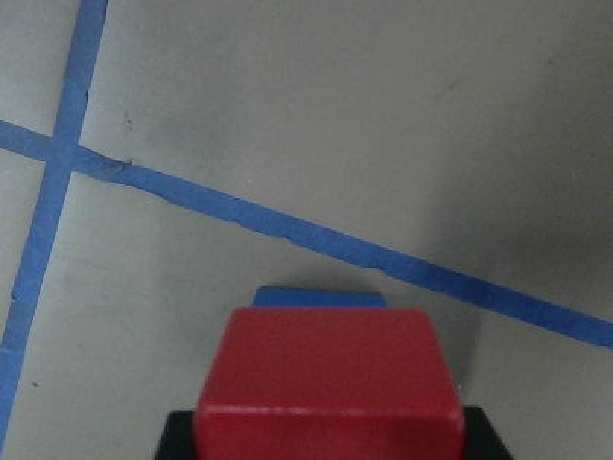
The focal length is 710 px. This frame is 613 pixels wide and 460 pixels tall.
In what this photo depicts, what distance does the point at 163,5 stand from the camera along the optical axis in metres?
0.236

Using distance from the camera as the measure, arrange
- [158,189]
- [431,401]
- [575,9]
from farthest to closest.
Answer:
[158,189] > [575,9] > [431,401]

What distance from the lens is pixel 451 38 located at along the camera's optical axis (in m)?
0.234

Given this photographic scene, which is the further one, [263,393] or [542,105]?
[542,105]

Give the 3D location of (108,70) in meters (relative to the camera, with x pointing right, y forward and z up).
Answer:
(-0.069, 0.243, 0.056)

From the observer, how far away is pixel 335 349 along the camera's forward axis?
0.157 meters

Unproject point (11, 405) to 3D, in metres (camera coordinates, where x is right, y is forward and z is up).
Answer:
(-0.120, 0.286, -0.071)

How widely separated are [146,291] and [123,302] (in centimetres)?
1.0

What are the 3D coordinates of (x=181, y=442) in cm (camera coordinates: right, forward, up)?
(-2.5, 14.1, -4.2)

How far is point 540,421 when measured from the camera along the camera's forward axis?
0.274m

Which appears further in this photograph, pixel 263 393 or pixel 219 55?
pixel 219 55

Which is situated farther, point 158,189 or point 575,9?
point 158,189

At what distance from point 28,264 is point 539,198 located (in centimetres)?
18.9

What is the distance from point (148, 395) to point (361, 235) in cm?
10.6

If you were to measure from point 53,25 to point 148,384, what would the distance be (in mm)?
140

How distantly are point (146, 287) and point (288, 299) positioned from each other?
0.180ft

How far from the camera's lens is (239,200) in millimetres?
255

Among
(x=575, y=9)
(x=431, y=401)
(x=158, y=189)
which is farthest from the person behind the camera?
(x=158, y=189)

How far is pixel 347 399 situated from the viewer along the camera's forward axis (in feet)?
0.446

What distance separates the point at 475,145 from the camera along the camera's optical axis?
245 millimetres

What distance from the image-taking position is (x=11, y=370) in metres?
0.281

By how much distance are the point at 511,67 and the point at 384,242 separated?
2.91 inches

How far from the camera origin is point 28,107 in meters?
0.248
